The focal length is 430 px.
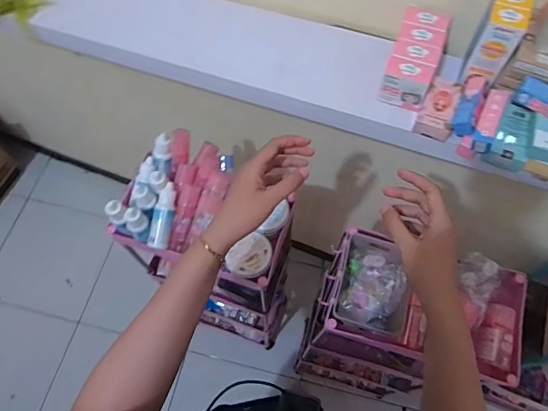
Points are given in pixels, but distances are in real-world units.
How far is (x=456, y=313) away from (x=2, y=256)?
160.6 centimetres

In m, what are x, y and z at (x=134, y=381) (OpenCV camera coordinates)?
(-0.141, 0.178, 0.441)

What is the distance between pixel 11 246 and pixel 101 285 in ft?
1.197

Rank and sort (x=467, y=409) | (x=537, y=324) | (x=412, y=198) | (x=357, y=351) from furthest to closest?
(x=537, y=324) → (x=357, y=351) → (x=412, y=198) → (x=467, y=409)

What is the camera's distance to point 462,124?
55.5 cm

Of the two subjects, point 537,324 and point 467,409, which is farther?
point 537,324

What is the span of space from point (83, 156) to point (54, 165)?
0.381 ft

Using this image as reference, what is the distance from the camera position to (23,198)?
1634 millimetres

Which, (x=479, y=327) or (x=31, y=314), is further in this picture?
(x=31, y=314)

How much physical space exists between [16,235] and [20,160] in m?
0.288

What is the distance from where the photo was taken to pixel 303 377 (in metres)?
1.421

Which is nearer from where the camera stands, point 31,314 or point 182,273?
point 182,273

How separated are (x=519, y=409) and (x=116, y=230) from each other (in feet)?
4.484

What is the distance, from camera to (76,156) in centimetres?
177.9

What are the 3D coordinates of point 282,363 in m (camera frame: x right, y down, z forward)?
(0.029, 0.528, 1.457)

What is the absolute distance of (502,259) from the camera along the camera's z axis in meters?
1.030

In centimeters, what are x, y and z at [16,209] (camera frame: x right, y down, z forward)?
(-95.7, 1.5, 160.7)

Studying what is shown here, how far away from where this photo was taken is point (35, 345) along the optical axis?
144.9cm

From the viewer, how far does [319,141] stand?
3.378 ft

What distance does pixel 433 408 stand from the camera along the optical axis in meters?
0.438

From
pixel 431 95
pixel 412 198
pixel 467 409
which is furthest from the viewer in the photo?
pixel 431 95

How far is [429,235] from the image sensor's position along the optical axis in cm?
45.3

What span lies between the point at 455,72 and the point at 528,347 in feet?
2.691
